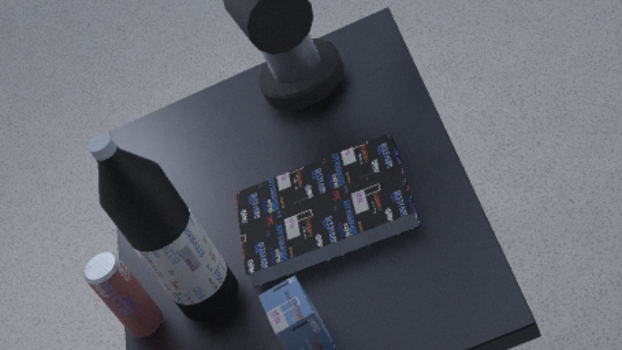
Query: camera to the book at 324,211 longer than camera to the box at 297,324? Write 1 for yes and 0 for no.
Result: 1
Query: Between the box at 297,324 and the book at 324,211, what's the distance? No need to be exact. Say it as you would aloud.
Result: twenty-three centimetres
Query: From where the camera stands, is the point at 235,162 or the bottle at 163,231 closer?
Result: the bottle at 163,231
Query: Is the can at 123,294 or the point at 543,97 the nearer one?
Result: the can at 123,294
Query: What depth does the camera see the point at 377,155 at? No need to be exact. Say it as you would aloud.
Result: one hundred forty-five centimetres
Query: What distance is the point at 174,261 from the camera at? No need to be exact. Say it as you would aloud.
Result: one hundred thirty-one centimetres
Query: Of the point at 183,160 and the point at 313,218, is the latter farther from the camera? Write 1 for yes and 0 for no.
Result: 0
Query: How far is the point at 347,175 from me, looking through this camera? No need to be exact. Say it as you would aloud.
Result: one hundred forty-five centimetres
